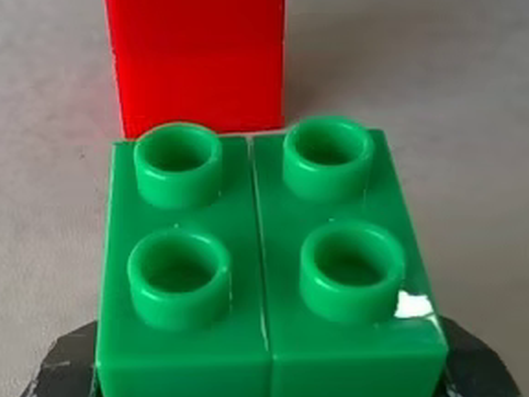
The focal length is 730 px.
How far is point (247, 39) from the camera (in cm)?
13.0
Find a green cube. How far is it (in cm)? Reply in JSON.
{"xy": [184, 364], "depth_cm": 7.0}
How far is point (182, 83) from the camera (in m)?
0.136
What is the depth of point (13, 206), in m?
0.128
